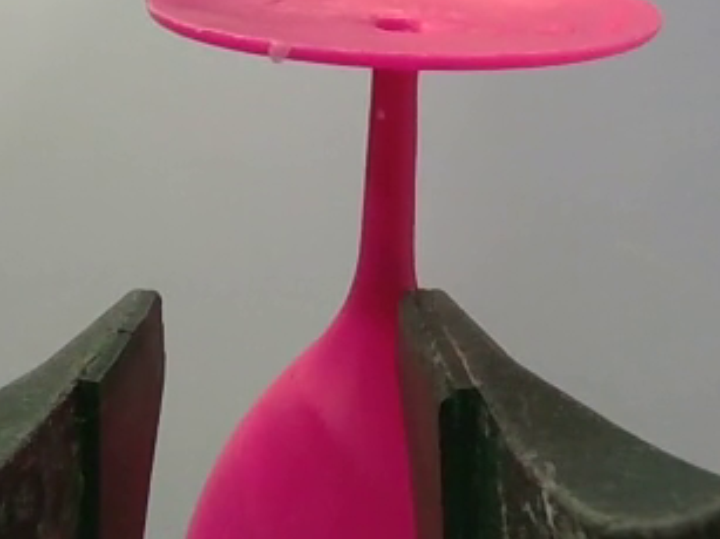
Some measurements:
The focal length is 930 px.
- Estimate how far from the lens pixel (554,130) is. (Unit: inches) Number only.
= 25.4
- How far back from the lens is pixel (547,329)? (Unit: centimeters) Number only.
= 65.2
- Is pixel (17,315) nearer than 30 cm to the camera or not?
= no
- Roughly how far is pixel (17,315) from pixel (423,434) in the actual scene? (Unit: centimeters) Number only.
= 61.5
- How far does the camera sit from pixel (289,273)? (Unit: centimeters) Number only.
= 66.1
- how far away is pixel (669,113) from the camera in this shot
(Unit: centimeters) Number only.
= 64.2
